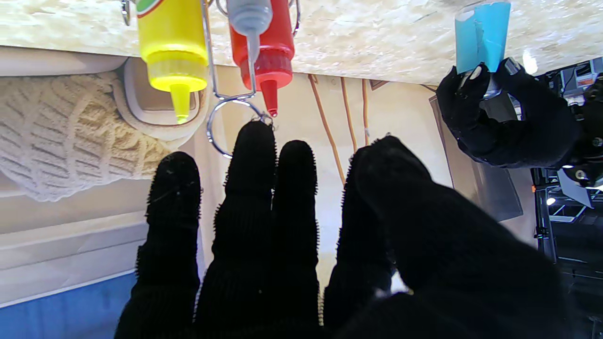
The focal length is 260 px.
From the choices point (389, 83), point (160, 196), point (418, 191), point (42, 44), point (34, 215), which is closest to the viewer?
point (418, 191)

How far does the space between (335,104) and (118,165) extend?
1.492 feet

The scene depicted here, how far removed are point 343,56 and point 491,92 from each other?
303 mm

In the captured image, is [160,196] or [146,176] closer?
[160,196]

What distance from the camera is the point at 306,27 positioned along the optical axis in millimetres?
375

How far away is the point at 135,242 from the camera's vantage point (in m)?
0.347

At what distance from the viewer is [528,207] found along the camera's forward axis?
38.68 inches

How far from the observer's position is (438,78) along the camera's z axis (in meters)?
0.718

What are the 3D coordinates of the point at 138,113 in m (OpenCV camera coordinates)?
(-0.227, -0.082, 0.385)

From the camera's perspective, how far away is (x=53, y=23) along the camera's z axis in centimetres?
29.9

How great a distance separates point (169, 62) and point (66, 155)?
26.9 centimetres

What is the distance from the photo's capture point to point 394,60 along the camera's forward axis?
1.781 ft

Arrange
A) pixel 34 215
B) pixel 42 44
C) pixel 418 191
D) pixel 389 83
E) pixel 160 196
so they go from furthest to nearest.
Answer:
1. pixel 389 83
2. pixel 42 44
3. pixel 34 215
4. pixel 160 196
5. pixel 418 191

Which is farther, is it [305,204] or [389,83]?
[389,83]

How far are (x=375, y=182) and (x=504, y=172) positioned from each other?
1.141 metres

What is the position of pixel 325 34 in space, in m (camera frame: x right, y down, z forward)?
(0.056, -0.210, 0.404)

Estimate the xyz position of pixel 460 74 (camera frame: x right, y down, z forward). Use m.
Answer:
(0.180, -0.099, 0.269)

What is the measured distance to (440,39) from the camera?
466 millimetres

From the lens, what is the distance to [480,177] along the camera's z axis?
2.783ft

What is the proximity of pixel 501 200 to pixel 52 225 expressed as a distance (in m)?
1.185

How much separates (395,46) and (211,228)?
0.457 meters

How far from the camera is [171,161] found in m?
0.094

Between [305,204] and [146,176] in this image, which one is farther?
[146,176]
